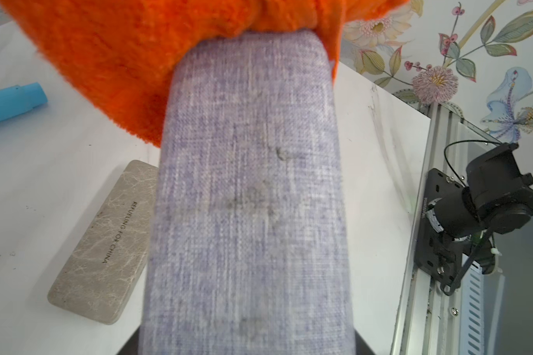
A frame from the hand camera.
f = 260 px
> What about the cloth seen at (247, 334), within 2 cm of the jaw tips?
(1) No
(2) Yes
1
